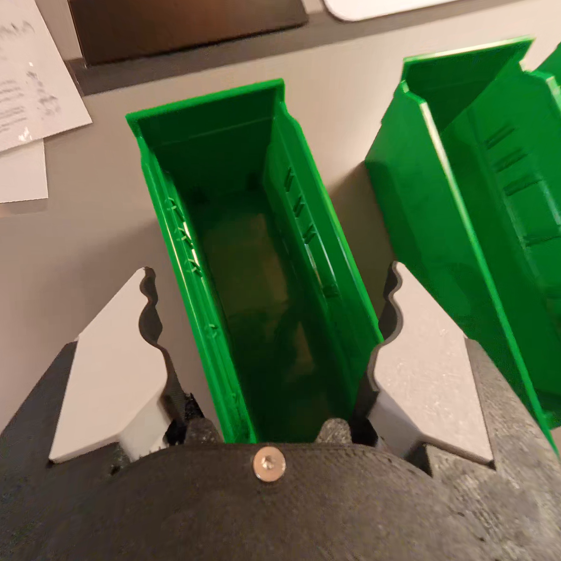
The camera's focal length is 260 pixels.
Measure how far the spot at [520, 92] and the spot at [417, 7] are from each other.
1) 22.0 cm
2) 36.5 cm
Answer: 1
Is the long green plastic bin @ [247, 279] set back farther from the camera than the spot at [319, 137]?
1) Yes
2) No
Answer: 2
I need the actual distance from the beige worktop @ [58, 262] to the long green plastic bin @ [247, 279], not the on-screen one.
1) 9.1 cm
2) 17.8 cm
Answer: 2
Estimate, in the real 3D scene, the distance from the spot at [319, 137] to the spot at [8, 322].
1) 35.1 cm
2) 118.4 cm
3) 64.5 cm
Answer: 1
